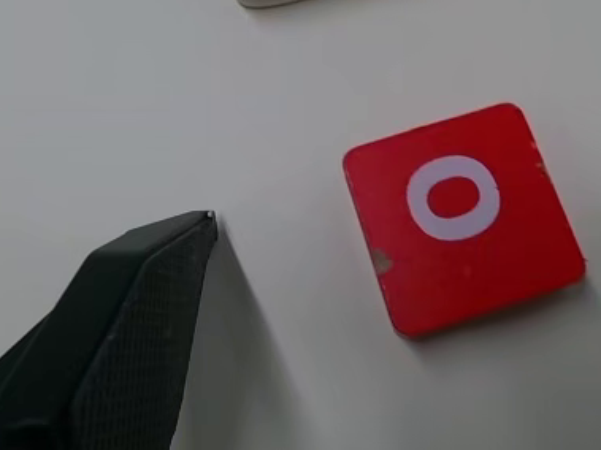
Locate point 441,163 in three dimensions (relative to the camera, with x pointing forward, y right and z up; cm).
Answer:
(9.4, 2.2, 0.9)

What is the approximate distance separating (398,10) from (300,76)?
23mm

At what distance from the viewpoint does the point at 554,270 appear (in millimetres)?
90

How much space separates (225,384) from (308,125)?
0.044 meters

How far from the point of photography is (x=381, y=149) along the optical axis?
0.097 m

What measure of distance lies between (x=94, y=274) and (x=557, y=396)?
0.225 feet

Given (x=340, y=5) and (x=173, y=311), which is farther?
(x=340, y=5)

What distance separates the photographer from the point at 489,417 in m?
0.095

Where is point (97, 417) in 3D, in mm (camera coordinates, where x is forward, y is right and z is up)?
(66, -20, -19)

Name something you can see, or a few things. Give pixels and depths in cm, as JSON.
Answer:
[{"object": "block", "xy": [463, 216], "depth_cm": 9.2}]

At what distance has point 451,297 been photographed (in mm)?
91

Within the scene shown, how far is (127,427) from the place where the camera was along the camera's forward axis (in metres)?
0.072

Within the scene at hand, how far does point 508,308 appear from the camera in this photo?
0.097 metres

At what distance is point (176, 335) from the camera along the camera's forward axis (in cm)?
8.5

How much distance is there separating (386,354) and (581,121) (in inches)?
2.03

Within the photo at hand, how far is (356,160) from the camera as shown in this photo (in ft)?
0.317
